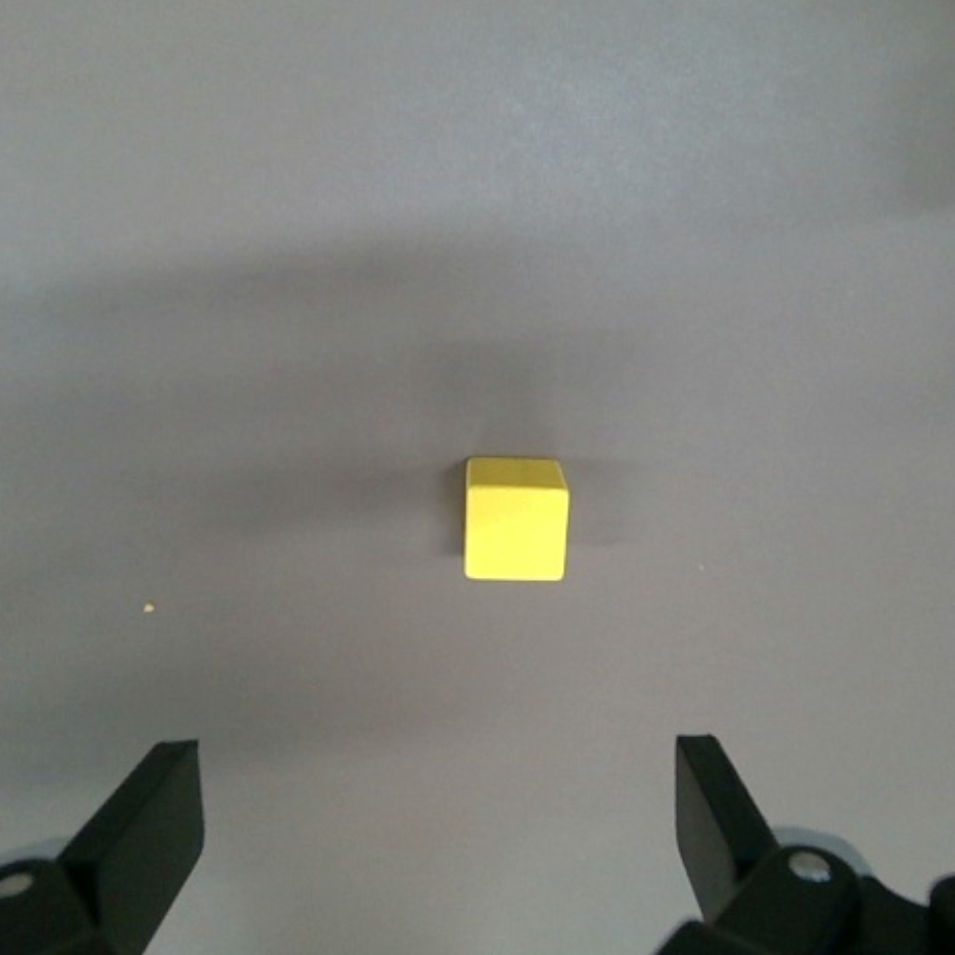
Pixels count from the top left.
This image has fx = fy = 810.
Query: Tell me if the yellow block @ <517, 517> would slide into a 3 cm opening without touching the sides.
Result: No
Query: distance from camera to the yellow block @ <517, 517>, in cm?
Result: 39.1 cm
